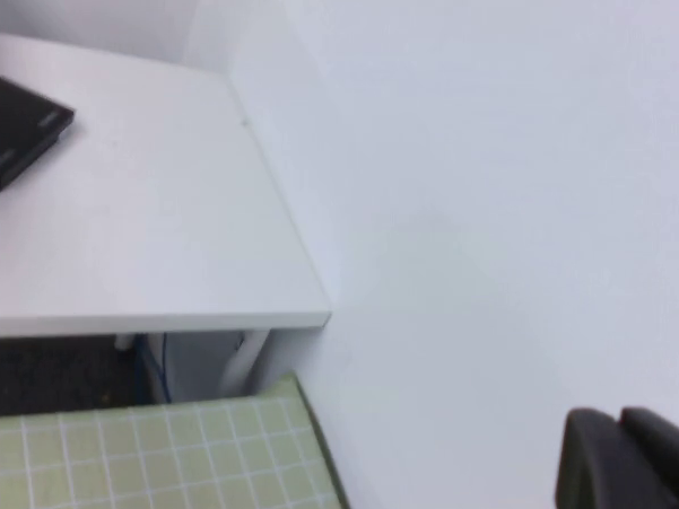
Depth estimate for the surface at (571, 23), please. (in mm) Digits only.
Answer: 594
Give me the range from the camera to the surface at (182, 266). (in mm) Digits only.
Answer: 927
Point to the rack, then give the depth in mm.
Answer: not found
